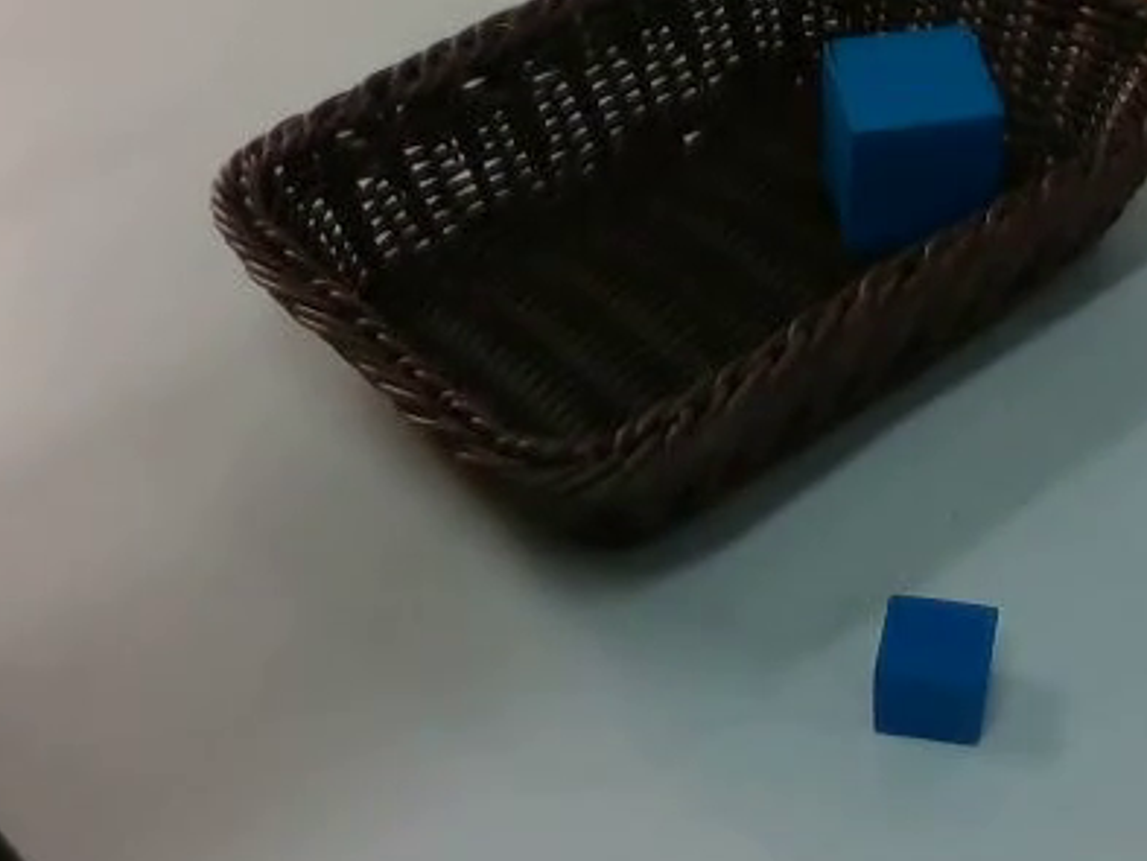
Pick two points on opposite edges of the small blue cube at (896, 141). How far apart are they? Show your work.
Actual size ≈ 5.8 cm
Edges: (825, 149), (1002, 131)
Size in the image = √((1002 − 825)² + (149 − 131)²) = 178 px
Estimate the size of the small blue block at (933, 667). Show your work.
Actual size ≈ 3.6 cm
Edges: (925, 736), (942, 603)
Size in the image = √((942 − 925)² + (736 − 603)²) = 134 px
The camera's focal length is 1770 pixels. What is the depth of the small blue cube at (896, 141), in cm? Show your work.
Distance from the camera = focal length × actual size ÷ size in the image = 1770 × 5.8 ÷ 178 = 57.7 cm
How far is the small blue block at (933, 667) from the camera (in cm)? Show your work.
Distance from the camera = focal length × actual size ÷ size in the image = 1770 × 3.6 ÷ 134 = 47.6 cm
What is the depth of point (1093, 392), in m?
0.566
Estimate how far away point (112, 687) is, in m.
0.494
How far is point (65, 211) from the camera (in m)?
0.637
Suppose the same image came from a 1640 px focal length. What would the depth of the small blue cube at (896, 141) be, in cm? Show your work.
Distance from the camera = focal length × actual size ÷ size in the image = 1640 × 5.8 ÷ 178 = 53.4 cm
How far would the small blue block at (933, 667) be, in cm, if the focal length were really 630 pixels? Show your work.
Distance from the camera = focal length × actual size ÷ size in the image = 630 × 3.6 ÷ 134 = 16.9 cm
